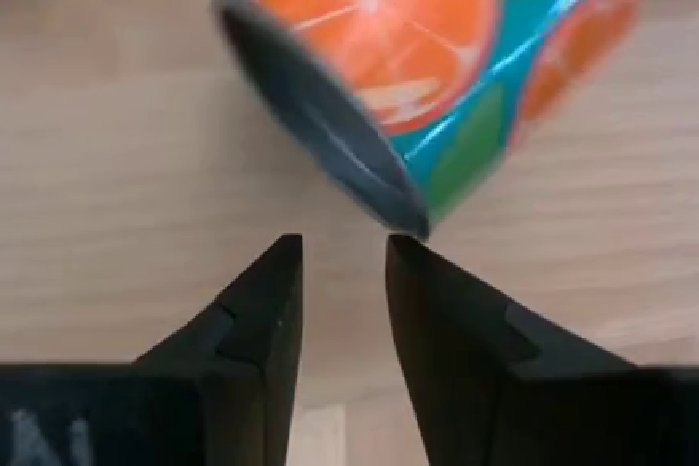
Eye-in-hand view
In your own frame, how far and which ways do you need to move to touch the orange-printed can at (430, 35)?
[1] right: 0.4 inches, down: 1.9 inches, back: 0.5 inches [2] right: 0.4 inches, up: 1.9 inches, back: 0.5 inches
2
